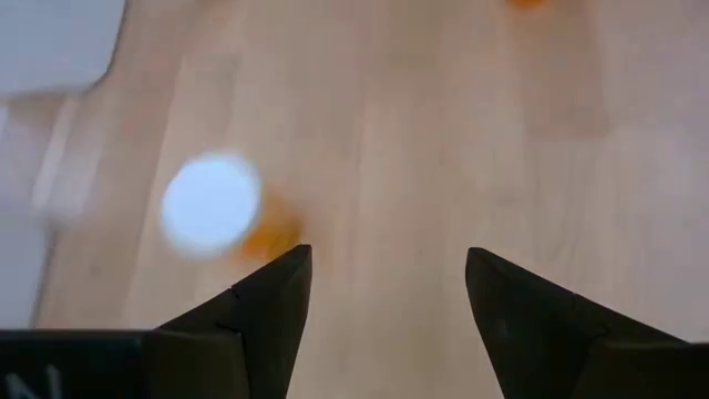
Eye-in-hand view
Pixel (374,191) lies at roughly 21.1 cm from the camera.
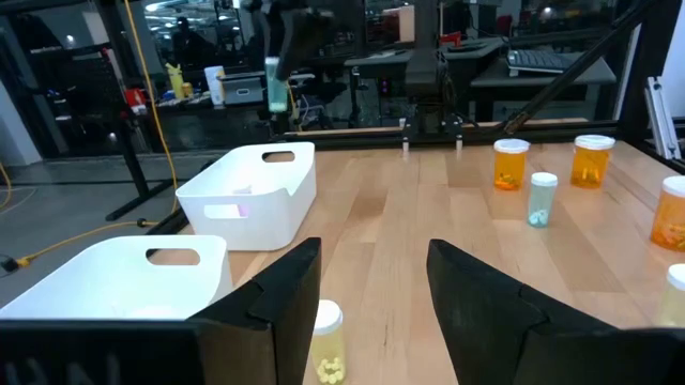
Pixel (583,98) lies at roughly 91.8 cm from the camera.
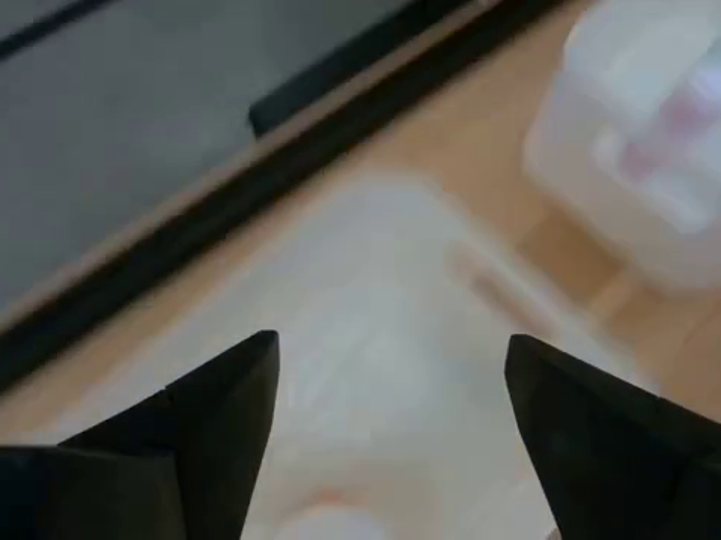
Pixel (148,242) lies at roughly 24.7 cm from the camera.
